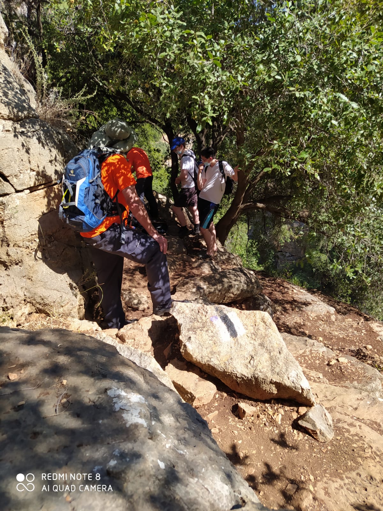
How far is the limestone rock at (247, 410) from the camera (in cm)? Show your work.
Endpoints: (237, 410), (257, 410)
True size ≈ 17.2 cm
Size in pixels = 257 - 237 = 20 px
Focal length ≈ 330 px
Depth = focal length × true size / size in pixels = 330 × 17.2 / 20 = 283.8 cm
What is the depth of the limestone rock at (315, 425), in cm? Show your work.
Endpoints: (303, 414), (332, 438)
True size ≈ 30.7 cm
Size in pixels = √((332 - 303)² + (438 - 414)²) = 38 px
Depth = focal length × true size / size in pixels = 330 × 30.7 / 38 = 266.6 cm
